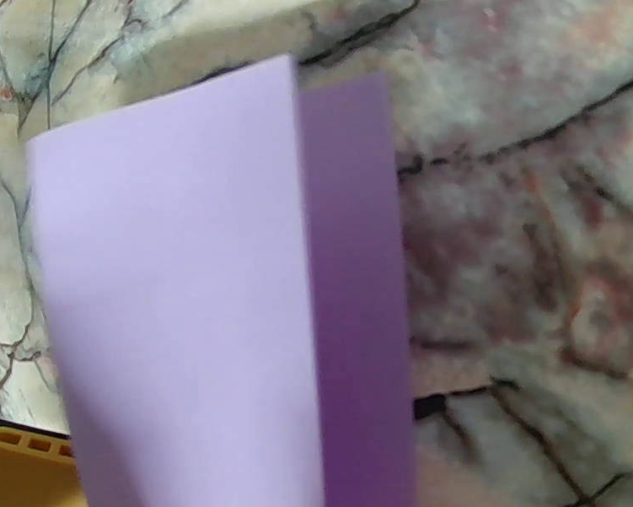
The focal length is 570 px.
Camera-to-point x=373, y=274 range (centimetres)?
about 10.2 centimetres
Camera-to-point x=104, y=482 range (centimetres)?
about 11.9 centimetres
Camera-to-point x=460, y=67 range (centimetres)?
about 9.0 centimetres
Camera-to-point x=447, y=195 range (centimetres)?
about 9.4 centimetres
